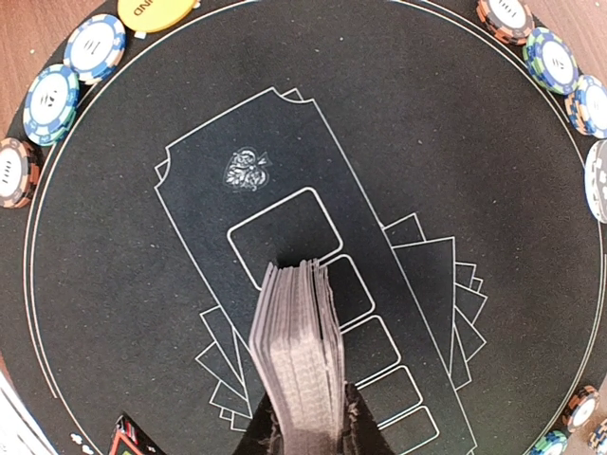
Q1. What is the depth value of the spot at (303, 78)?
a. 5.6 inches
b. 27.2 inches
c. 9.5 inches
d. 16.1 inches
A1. a.

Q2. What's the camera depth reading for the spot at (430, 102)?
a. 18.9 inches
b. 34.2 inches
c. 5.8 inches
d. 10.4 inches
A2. c.

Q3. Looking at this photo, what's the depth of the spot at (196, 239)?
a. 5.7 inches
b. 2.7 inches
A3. a.

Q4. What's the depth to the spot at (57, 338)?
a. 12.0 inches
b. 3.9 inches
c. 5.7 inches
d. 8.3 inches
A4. c.

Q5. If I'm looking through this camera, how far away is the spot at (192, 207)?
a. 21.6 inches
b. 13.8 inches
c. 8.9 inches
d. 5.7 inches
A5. d.

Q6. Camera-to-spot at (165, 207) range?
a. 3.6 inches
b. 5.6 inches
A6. b.

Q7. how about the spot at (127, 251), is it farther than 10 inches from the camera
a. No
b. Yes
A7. a.

